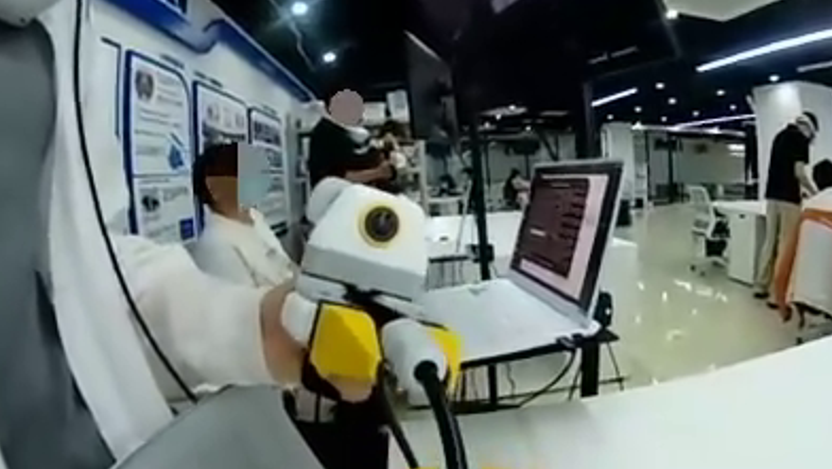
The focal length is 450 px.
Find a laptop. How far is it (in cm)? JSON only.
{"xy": [518, 313], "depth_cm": 72.2}
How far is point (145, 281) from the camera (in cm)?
29.6
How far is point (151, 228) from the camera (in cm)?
172.6
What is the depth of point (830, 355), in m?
0.693
